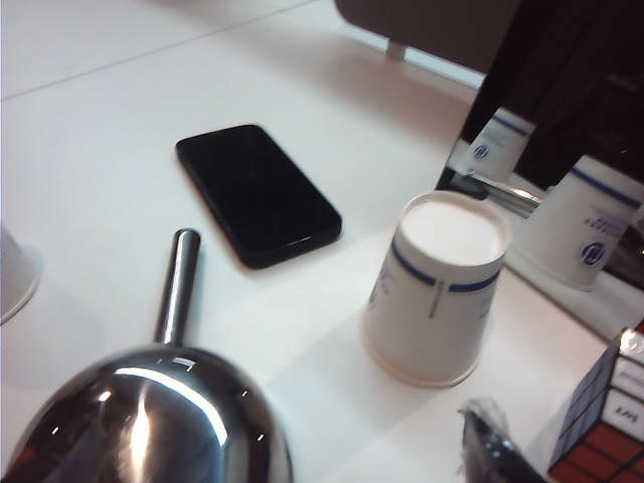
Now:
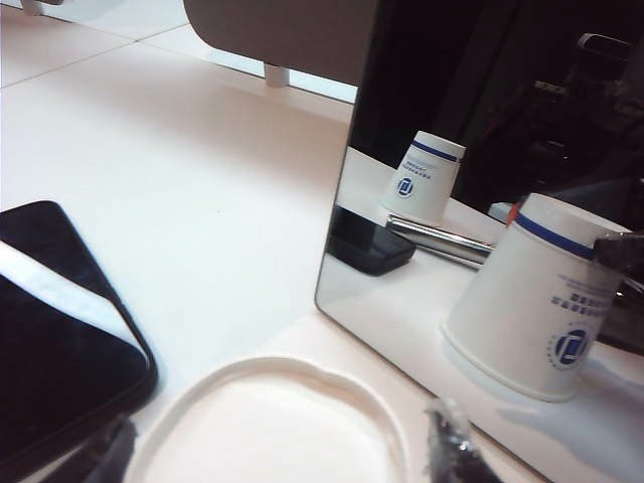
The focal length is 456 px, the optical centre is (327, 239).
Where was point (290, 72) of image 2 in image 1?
[407, 50]
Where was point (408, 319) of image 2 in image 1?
hidden
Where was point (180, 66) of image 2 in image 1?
[318, 36]
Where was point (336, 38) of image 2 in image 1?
[454, 31]
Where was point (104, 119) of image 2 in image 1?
[268, 74]
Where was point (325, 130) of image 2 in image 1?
[433, 101]
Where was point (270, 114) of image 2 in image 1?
[391, 84]
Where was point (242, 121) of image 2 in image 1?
[369, 87]
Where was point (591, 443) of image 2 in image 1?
[594, 312]
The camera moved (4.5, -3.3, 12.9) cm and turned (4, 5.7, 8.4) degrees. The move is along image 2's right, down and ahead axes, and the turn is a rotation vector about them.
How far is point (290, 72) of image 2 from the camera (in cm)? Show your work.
Match in image 1: (407, 50)
Lens distortion: small
Without the rotation = (407, 50) rotated by (-4, -5.7, -8.4) degrees = (335, 82)
Disparity in x = 335 - 290 = 45 px
Pixels from centre = 335 - 327 = 8 px
Depth = (focal length * move right - pixels from centre * move ahead) / disparity = (456 * 4.5 - 8 * 12.9) / 45 = (2052 - 103.2) / 45 = 1948.8 / 45 = 43.3 cm
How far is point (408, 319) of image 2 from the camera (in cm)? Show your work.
Match in image 1: hidden, so can't triangulate
Depth ~ 20.1 cm
